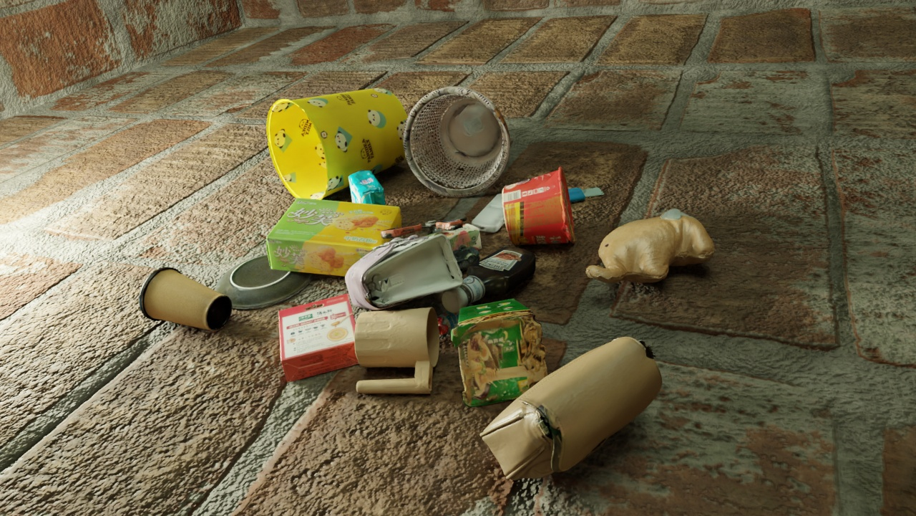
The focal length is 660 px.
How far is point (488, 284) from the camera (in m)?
1.014
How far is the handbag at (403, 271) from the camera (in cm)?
100.3
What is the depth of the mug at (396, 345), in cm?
91.5
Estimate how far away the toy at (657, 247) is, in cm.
104.6
